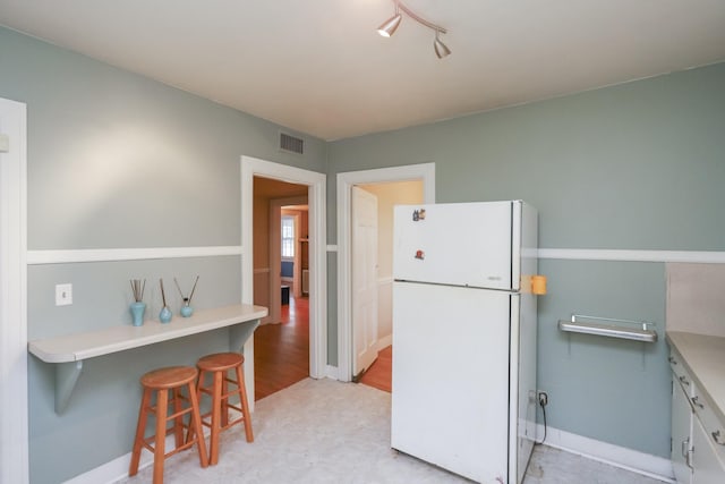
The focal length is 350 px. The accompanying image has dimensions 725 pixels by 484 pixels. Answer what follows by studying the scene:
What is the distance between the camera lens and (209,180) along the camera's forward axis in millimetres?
2533

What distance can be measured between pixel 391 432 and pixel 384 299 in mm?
2285

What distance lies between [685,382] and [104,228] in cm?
319

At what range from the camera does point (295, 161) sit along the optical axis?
324cm

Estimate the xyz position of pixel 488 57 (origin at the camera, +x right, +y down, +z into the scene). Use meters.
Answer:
(0.70, -1.02, 1.93)

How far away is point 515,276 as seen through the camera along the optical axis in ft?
6.10

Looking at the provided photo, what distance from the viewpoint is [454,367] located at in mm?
2043

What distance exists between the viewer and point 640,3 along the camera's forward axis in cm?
148

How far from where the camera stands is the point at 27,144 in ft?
5.70

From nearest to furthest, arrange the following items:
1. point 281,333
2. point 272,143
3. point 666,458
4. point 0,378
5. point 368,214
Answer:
point 0,378, point 666,458, point 272,143, point 368,214, point 281,333

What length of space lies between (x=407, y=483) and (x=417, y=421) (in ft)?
1.11

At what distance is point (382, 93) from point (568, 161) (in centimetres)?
137

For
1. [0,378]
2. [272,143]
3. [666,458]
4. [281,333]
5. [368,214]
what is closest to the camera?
[0,378]

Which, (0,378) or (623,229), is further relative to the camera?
(623,229)

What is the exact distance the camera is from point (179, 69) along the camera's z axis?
2084 mm

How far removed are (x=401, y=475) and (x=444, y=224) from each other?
1.55 m

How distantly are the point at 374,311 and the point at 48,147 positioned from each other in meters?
3.17

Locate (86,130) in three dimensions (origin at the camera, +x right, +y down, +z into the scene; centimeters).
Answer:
(-153, -62, 193)

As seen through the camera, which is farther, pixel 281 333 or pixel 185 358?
pixel 281 333

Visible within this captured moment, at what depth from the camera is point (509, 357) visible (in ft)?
6.14

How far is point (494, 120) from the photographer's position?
2.68 metres

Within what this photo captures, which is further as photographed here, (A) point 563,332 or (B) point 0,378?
(A) point 563,332

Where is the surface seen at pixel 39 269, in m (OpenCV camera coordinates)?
(-1.65, 0.14, 1.78)
